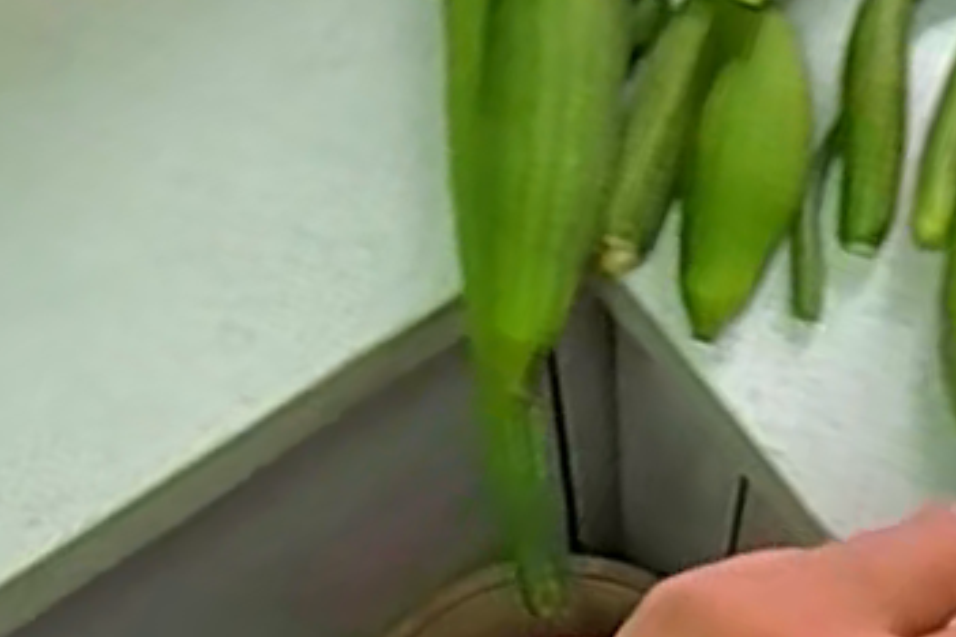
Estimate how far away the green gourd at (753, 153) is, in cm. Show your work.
Edge pixels: (779, 8), (711, 342)
Real span: about 14.0 cm
Span in the image = sqrt((779 - 711)^2 + (342 - 8)^2) = 341 px
Focal length: about 1620 px
Distance = focal length * real span / span in the image = 1620 * 14.0 / 341 = 66.5 cm
